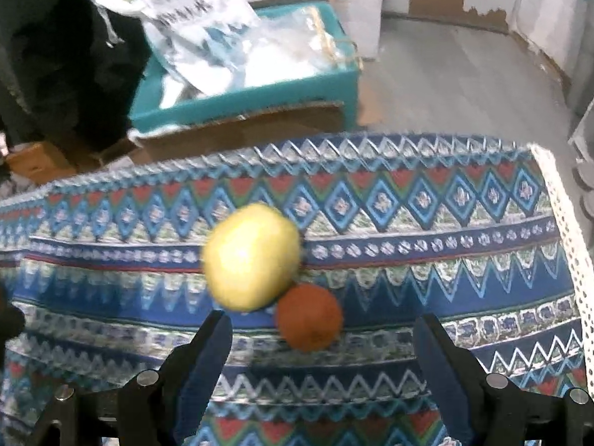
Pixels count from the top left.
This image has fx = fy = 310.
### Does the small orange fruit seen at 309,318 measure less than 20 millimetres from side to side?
No

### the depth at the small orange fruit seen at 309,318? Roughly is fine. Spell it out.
One hundred ninety-eight millimetres

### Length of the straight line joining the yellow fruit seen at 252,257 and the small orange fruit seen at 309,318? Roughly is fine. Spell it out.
Fifty-four millimetres

